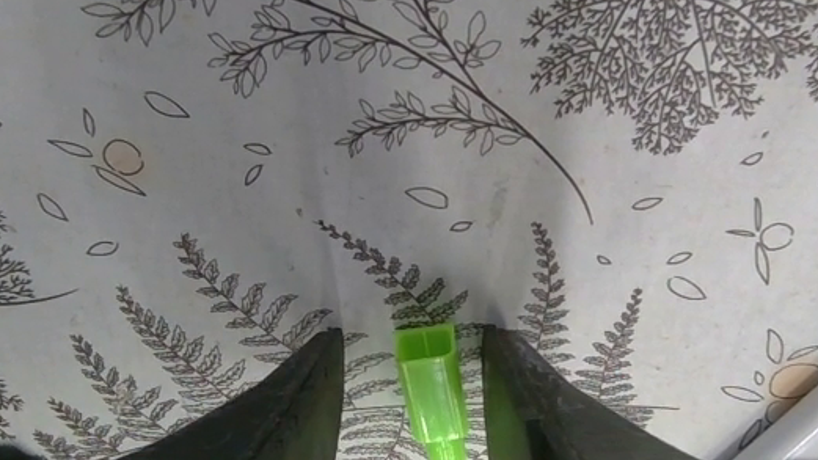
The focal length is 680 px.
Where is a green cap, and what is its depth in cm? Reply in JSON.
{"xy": [426, 346], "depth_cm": 14.4}
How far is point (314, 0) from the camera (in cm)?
11.5
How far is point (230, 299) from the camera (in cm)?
14.4
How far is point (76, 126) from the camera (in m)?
0.124
